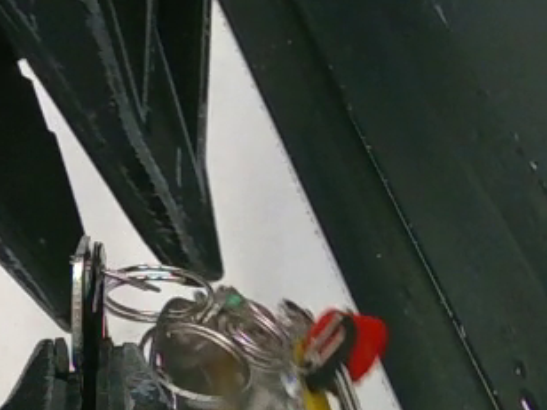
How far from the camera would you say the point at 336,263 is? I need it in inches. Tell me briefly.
The point at 336,263 sits 16 in from the camera.

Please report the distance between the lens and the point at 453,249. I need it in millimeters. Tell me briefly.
From where the picture was taken, the point at 453,249 is about 386 mm away.

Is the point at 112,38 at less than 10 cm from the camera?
No

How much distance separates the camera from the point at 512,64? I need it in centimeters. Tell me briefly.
The point at 512,64 has a depth from the camera of 41 cm.

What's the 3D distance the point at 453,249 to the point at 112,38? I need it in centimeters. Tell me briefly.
The point at 453,249 and the point at 112,38 sit about 26 cm from each other.

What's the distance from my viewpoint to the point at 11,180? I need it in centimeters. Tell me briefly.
The camera sees the point at 11,180 at a depth of 16 cm.

